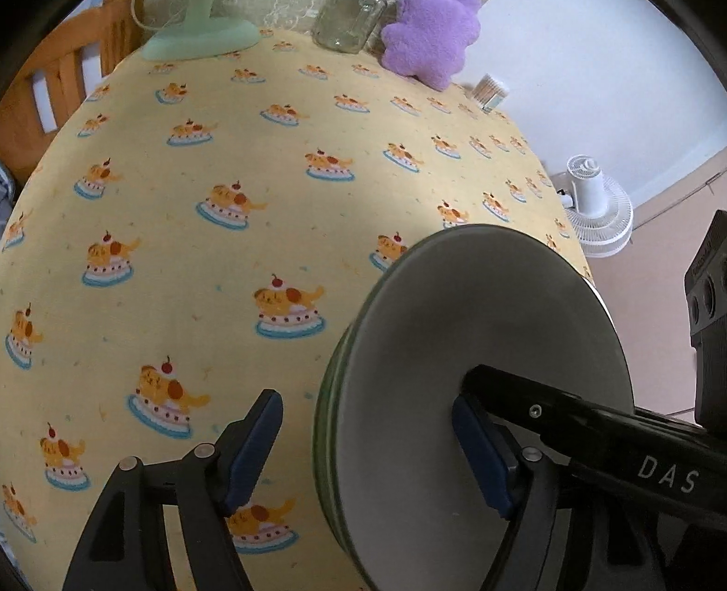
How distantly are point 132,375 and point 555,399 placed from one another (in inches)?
7.13

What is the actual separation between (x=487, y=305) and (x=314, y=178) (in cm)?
14.7

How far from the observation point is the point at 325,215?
0.181 metres

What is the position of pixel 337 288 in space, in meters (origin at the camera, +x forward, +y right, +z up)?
(0.165, -0.015, 0.004)

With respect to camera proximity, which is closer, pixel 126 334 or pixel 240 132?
pixel 126 334

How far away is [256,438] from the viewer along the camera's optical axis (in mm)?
81

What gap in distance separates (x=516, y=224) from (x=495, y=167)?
0.323 ft

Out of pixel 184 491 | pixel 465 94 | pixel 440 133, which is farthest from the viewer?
pixel 465 94

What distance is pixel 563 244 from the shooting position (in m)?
0.336

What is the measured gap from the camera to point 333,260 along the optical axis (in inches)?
6.74

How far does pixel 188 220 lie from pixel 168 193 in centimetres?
2.9

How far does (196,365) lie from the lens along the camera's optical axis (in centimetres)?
11.9

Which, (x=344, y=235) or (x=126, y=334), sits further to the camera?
(x=344, y=235)

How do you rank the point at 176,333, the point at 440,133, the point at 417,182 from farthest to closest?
the point at 440,133 → the point at 417,182 → the point at 176,333

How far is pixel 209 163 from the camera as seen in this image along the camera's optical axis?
16.2cm

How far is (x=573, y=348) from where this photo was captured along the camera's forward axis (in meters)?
0.099

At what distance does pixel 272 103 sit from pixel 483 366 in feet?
0.867

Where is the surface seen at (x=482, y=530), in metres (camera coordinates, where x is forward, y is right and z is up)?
(0.086, 0.053, -0.102)

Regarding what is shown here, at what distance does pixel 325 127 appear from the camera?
8.63 inches

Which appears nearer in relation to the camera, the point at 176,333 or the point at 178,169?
the point at 176,333

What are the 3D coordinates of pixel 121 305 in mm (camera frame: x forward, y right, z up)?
(110, -128, -2)

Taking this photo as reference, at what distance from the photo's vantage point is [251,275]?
147mm

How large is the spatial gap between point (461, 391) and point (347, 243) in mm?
112
